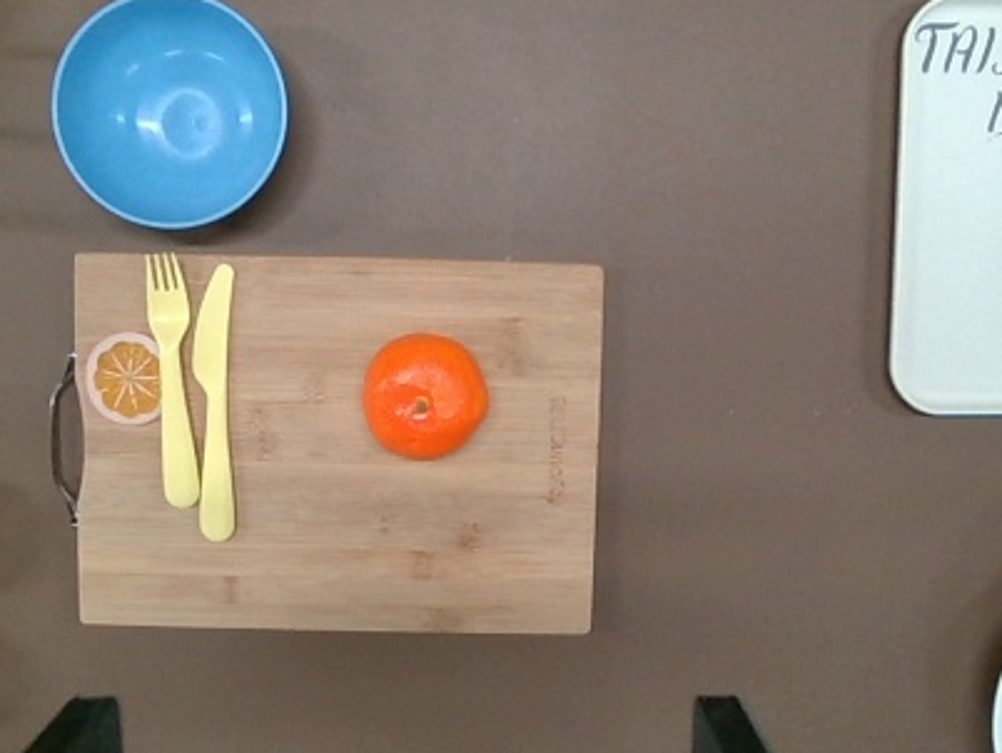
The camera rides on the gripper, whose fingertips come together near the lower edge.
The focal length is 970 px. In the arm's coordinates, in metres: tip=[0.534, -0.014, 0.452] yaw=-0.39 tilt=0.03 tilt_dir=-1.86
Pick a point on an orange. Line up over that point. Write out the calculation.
Orange: at (427, 397)
Where the gripper would land: (451, 379)
Error right in the picture ≈ -0.013 m
Error up in the picture ≈ -0.010 m
Picture right, in the arm's axes = (cos(yaw), sin(yaw)) = (cos(-0.39), sin(-0.39)) = (0.925, -0.380)
Picture up, in the arm's axes = (-sin(yaw), cos(yaw)) = (0.380, 0.925)
Move = error right · picture right + error up · picture up = -0.013 · (0.925, -0.380) + (-0.010) · (0.380, 0.925) = (-0.016, -0.004) m
Goal = tip + move = (0.534, -0.014) + (-0.016, -0.004) = (0.518, -0.018) m
Distance to move = √((-0.016)² + (-0.004)²) = 0.016 m
Already lined up (within 0.02 m)? 0.016 < 0.02, so yes
